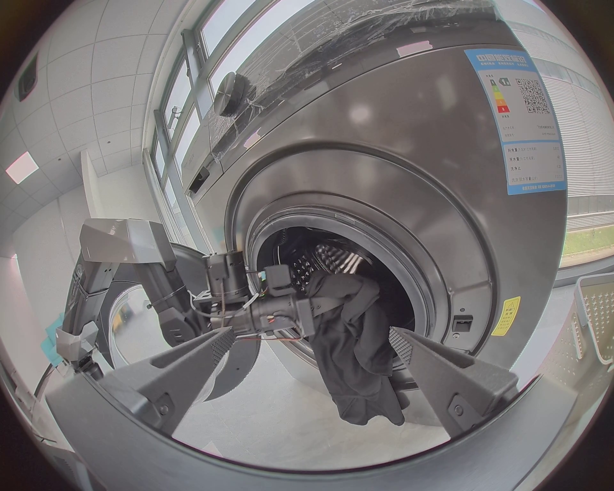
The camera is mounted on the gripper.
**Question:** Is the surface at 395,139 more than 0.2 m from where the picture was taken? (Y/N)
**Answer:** N

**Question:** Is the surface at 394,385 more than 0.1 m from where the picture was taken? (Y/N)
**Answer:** Y

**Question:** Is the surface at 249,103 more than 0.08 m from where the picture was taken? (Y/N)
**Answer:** Y

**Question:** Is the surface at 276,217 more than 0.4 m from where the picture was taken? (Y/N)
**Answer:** N

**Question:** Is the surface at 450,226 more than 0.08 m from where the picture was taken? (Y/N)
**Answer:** Y

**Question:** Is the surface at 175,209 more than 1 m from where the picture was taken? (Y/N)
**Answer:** Y

